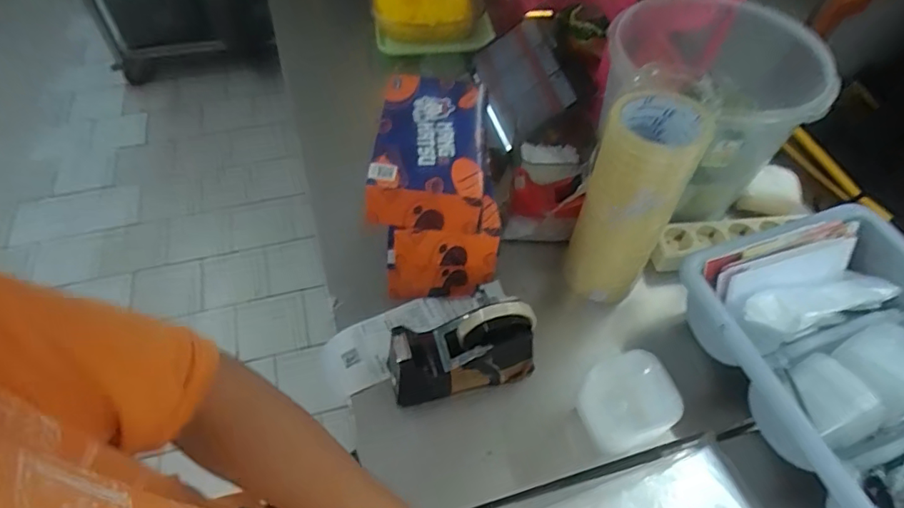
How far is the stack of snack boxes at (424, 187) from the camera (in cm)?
61.1
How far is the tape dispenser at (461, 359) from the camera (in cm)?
57.2
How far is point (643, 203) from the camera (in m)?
0.557
